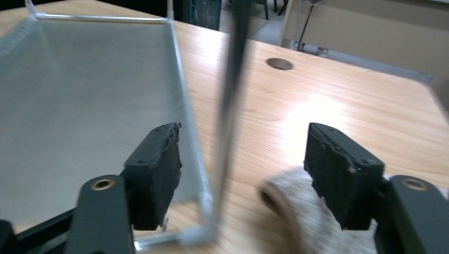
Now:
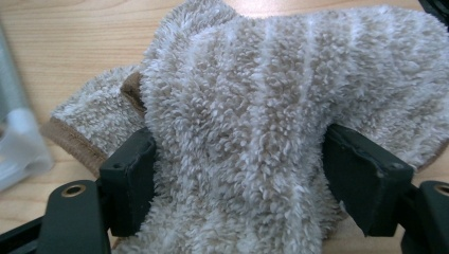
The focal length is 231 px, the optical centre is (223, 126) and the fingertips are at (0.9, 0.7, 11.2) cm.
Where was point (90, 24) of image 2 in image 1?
[257, 127]
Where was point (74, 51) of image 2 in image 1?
[249, 141]
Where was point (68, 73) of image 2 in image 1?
[245, 153]
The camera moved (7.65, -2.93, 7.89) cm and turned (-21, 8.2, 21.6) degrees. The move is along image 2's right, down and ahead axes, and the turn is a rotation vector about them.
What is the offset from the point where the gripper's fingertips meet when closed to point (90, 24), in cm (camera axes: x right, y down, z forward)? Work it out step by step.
In image 1: (257, 127)
Lens distortion: small
Corrected for the turn = (257, 127) rotated by (21, -8.2, -21.6) degrees = (207, 33)
Parallax in x = 207 - 90 = 117 px
Pixels from centre = 207 - 223 = -16 px
Depth = (focal length * move right - pixels from centre * move ahead) / parallax = (231 * 7.65 - (-16) * 7.89) / 117 = (1767.15 - (-126.24)) / 117 = 1893.39 / 117 = 16.2 cm
Right of the camera: about -9.5 cm
Down from the camera: about -7.2 cm
Offset = (right, down, depth) - fingertips = (-9.5, -7.2, 16.2) - (0.9, 0.7, 11.2) = (-10.4, -7.9, 5.0) cm
Would closing now pinch that exact spot? no
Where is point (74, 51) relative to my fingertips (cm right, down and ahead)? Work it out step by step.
In image 1: (249, 141)
Lens distortion: small
Corrected for the turn = (249, 141) rotated by (21, -8.2, -21.6) degrees = (204, 51)
Parallax in x = 204 - 74 = 130 px
Pixels from centre = 204 - 223 = -19 px
Depth = (focal length * move right - pixels from centre * move ahead) / parallax = (231 * 7.65 - (-19) * 7.89) / 130 = (1767.15 - (-149.91)) / 130 = 1917.06 / 130 = 14.7 cm
Right of the camera: about -9.6 cm
Down from the camera: about -4.9 cm
Offset = (right, down, depth) - fingertips = (-9.6, -4.9, 14.7) - (0.9, 0.7, 11.2) = (-10.5, -5.6, 3.5) cm
Would closing now pinch that exact spot? no
